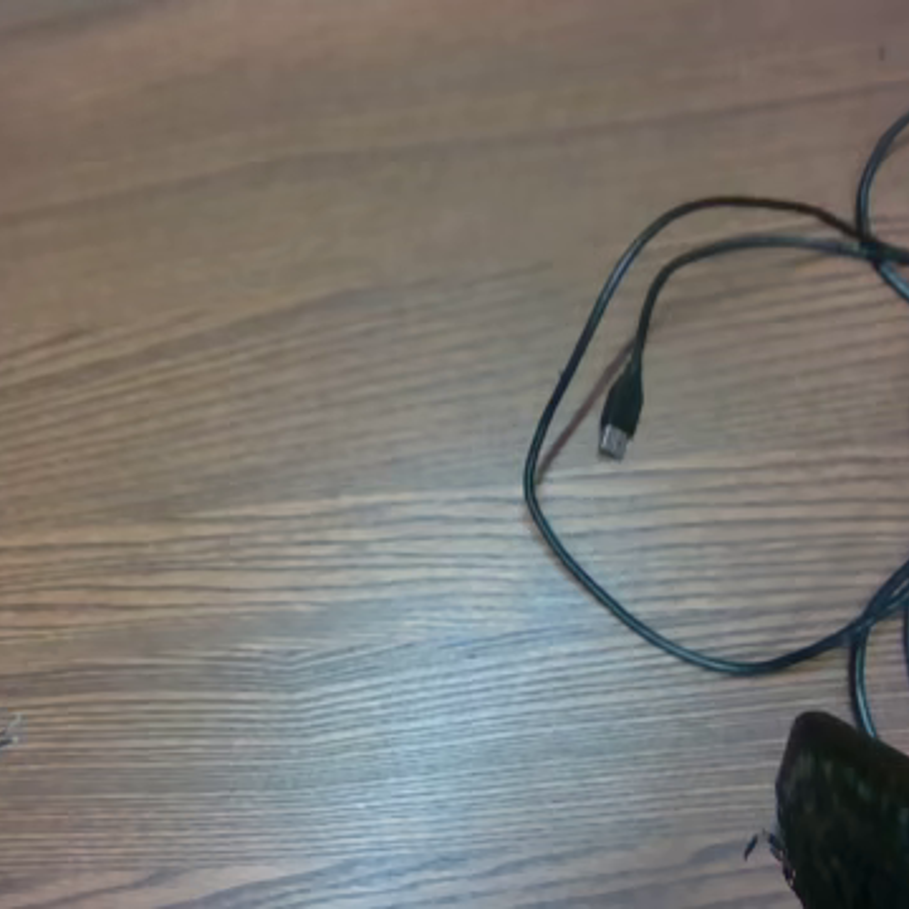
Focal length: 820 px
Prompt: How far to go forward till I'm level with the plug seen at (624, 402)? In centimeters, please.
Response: 29.8 cm.

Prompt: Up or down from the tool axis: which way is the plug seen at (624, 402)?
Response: Down.

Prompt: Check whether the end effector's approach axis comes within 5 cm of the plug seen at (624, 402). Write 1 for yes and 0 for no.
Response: 0

